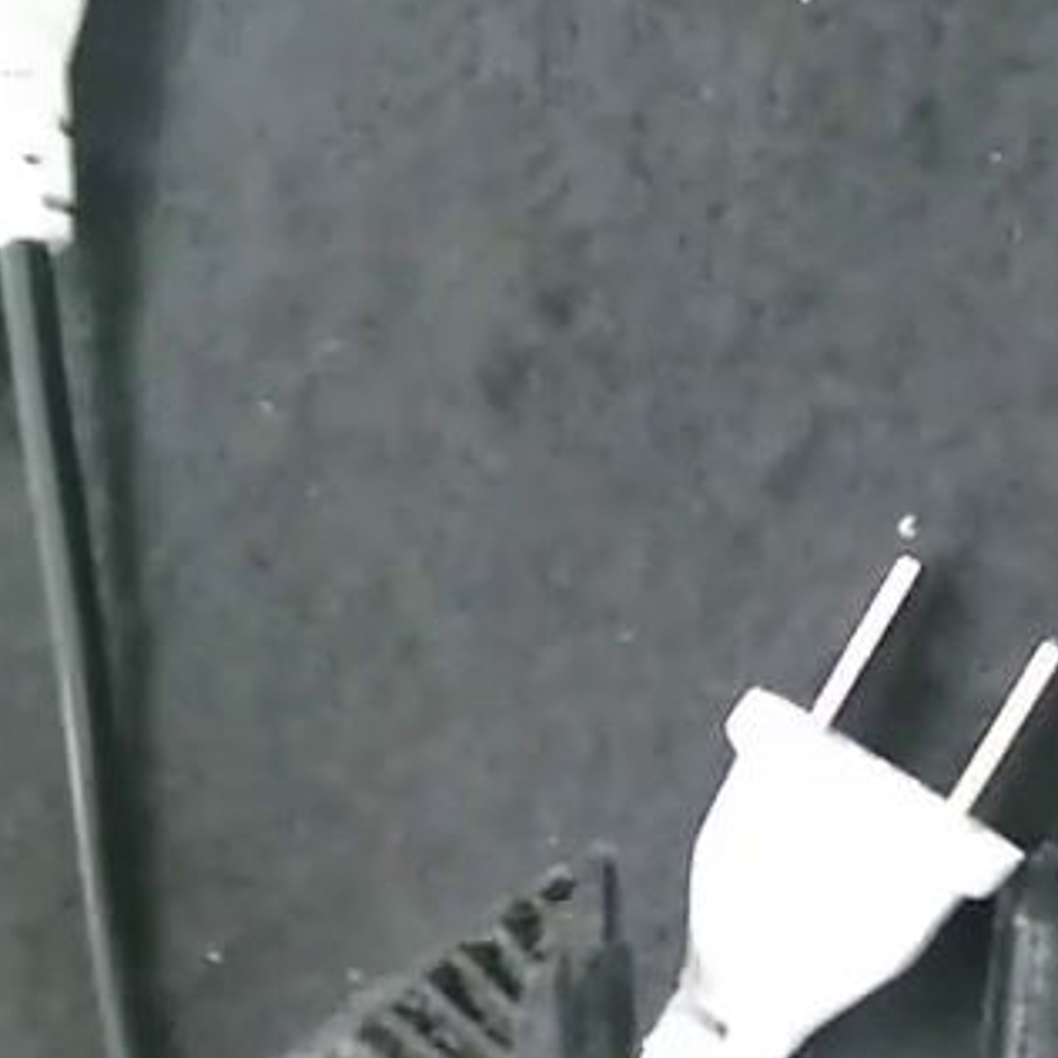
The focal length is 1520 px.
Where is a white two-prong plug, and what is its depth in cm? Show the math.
Location: (832, 862)
Opposite edges: (720, 790), (906, 969)
Size in the image = √((906 - 720)² + (969 - 790)²) = 258 px
Actual size ≈ 2.0 cm
Depth = focal length × actual size / size in the image = 1520 × 2.0 / 258 = 11.8 cm
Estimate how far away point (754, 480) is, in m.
0.124
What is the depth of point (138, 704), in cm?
14.3
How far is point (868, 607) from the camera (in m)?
0.122
